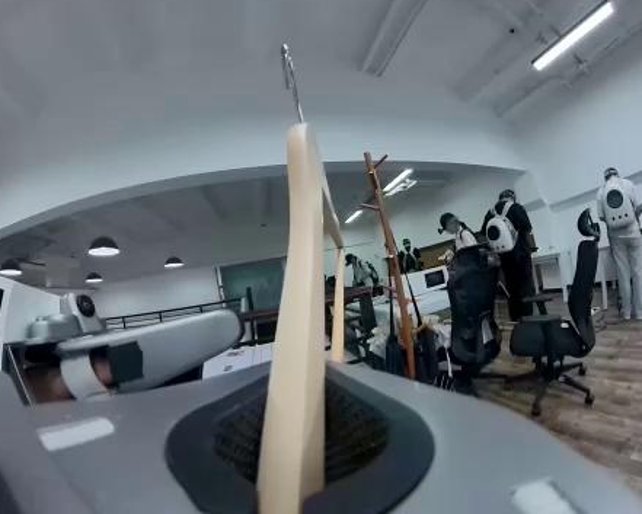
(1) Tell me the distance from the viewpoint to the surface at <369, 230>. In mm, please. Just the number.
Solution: 7917
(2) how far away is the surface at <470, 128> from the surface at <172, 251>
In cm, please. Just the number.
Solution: 799.6
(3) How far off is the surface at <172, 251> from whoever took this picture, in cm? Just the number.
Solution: 618.5
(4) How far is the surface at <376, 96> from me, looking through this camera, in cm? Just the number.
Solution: 212.8
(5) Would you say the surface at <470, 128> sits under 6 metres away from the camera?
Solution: Yes
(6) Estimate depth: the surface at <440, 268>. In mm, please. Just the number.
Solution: 2374
